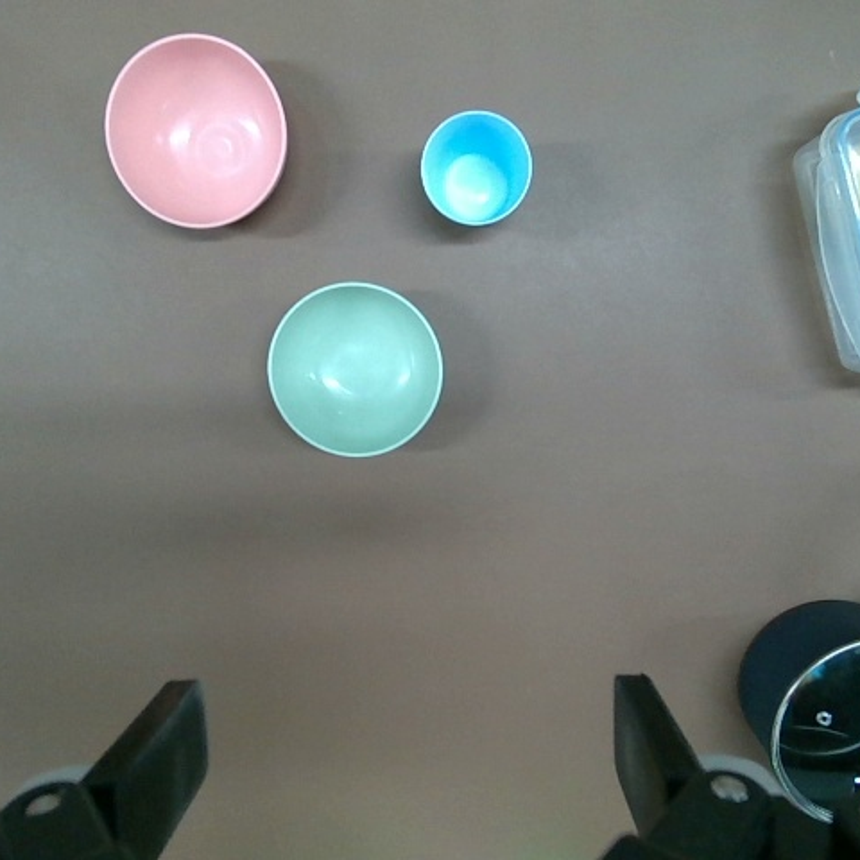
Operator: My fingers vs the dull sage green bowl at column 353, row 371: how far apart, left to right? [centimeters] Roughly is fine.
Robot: 7 centimeters to the left or so.
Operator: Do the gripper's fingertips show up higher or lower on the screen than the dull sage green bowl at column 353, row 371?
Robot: In the frame, the gripper's fingertips appear lower than the dull sage green bowl at column 353, row 371.
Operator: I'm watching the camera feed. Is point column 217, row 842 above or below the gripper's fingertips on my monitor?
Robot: Point column 217, row 842 appears below the gripper's fingertips in the picture.
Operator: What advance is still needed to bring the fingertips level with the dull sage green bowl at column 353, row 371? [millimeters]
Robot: Roughly 423 millimeters.
